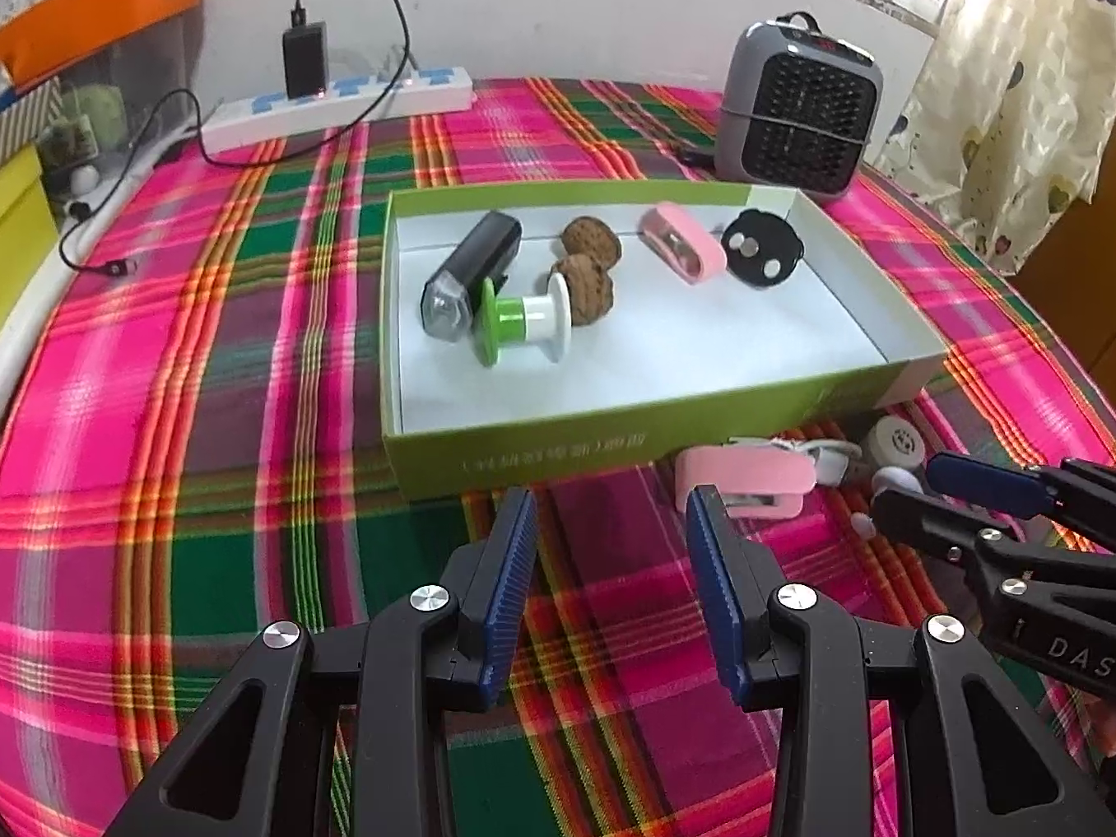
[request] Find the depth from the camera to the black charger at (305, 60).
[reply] 31.3 centimetres
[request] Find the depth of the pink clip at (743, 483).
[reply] 15.5 centimetres
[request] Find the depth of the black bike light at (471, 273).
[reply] 19.4 centimetres
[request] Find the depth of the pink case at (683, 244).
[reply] 25.5 centimetres
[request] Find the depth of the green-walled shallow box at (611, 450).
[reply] 16.3 centimetres
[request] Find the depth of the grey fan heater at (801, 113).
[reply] 30.0 centimetres
